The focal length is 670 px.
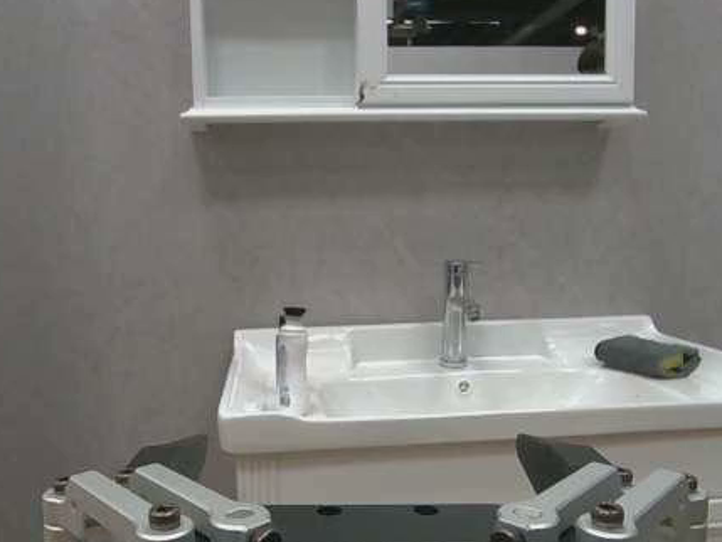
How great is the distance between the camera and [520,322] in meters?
1.287

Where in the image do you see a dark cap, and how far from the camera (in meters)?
(295, 312), 0.888 meters

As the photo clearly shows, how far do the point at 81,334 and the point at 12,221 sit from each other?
24.1 cm

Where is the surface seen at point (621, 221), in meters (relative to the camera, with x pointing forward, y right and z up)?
(1.324, 0.509, 0.096)

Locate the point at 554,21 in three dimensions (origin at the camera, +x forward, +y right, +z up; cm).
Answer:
(118.9, 33.7, 43.7)

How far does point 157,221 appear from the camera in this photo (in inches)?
47.81

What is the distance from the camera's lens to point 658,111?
131.6 centimetres

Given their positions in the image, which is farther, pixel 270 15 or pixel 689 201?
pixel 689 201

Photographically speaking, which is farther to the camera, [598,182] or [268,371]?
[598,182]

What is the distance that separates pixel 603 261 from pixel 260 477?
0.843m

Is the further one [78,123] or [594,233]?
[594,233]

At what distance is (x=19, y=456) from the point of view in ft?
3.990

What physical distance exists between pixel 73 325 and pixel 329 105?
0.621 m

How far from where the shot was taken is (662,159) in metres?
1.324

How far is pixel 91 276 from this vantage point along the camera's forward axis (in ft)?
3.962

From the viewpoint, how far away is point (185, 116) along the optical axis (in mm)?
1084

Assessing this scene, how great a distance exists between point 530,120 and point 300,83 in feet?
1.449

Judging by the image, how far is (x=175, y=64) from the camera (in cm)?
119.9
